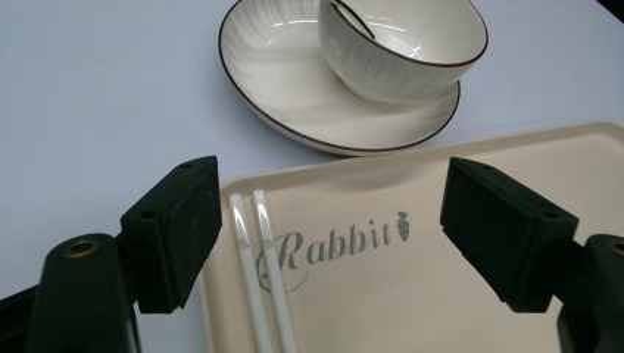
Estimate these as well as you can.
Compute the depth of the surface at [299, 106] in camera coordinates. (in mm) 232mm
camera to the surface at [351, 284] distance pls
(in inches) 7.0in
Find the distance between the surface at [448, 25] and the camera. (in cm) 23.5cm
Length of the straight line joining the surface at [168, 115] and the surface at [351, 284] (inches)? 6.3in
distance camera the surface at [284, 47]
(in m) 0.262m
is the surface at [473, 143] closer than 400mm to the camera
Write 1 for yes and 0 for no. 1
